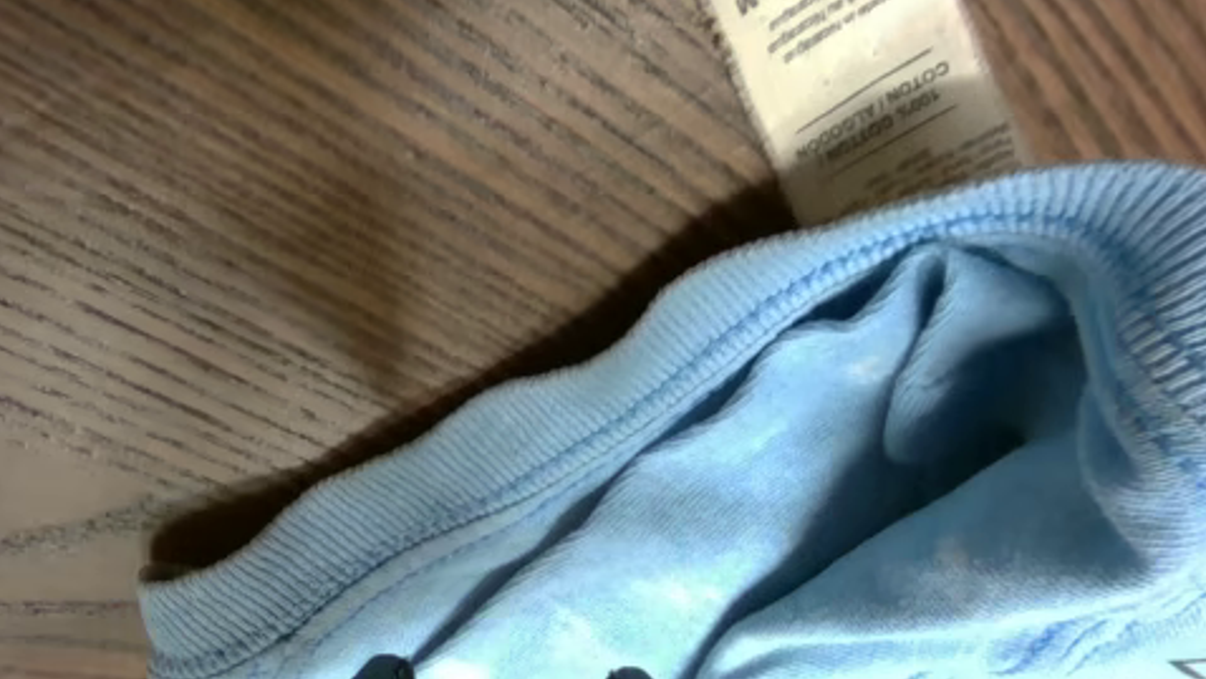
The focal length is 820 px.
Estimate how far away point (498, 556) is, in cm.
12.6
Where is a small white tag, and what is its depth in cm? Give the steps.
Location: (876, 104)
Opposite edges: (752, 110), (965, 23)
Apparent span = sqrt((965 - 752)^2 + (110 - 23)^2) = 230 px
Actual span: about 2.7 cm
Distance from the camera = focal length * actual span / apparent span = 820 * 2.7 / 230 = 9.6 cm
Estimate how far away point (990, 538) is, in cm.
10.5
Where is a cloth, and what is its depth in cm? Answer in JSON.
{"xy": [904, 503], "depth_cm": 12.4}
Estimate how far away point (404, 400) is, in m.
0.114
